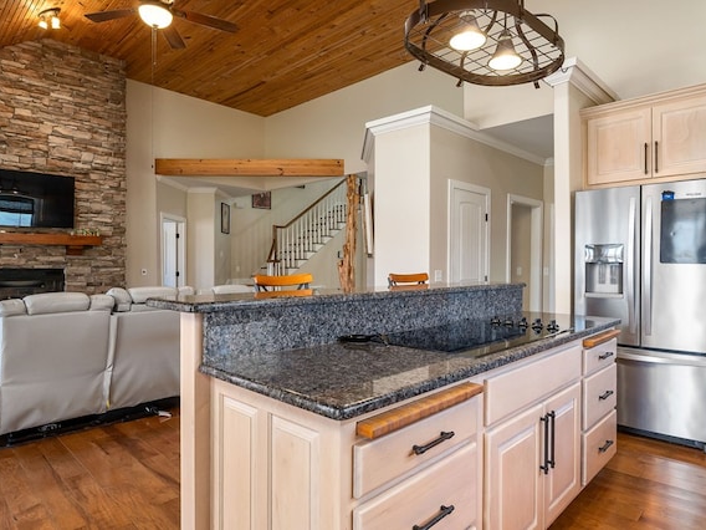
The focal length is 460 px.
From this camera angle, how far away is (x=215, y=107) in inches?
319

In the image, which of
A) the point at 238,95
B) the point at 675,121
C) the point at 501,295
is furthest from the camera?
the point at 238,95

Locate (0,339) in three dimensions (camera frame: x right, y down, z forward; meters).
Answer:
(-2.20, 0.46, 2.96)

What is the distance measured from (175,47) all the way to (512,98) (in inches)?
132

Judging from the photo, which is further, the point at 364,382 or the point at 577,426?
the point at 577,426

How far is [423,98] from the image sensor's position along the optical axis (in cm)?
633

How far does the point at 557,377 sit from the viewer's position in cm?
193

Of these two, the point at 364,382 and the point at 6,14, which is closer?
the point at 364,382

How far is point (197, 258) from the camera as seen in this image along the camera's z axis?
8.18 m

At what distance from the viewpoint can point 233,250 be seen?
1003 centimetres

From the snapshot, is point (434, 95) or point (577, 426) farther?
point (434, 95)

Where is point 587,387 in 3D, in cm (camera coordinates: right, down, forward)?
(115, 60, 221)

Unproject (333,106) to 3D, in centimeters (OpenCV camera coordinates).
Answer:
(-31, -259, 753)

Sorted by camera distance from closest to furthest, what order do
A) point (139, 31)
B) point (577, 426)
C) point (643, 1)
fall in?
point (577, 426) < point (643, 1) < point (139, 31)

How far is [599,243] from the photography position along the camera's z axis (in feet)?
11.2

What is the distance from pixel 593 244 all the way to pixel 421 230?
5.18ft

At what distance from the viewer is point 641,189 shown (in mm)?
3237

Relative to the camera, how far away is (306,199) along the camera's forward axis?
35.3ft

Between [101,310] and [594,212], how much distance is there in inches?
145

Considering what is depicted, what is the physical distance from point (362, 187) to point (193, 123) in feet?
9.99

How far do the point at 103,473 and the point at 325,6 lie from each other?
4.82m

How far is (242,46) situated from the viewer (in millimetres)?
5969

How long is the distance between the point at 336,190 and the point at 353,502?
8486 mm
